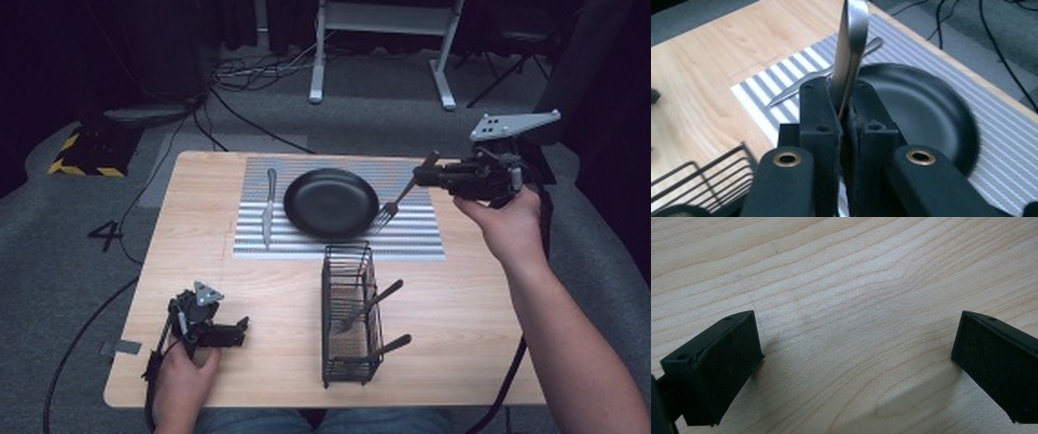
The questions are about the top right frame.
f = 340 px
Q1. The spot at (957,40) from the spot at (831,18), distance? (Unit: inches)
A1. 43.4

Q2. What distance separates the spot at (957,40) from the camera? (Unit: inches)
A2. 61.3

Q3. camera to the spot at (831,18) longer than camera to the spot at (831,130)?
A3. Yes

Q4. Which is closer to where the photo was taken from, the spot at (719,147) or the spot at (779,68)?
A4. spot at (719,147)

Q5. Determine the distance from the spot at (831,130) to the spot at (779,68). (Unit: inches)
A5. 18.2

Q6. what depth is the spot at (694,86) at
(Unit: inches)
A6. 19.5

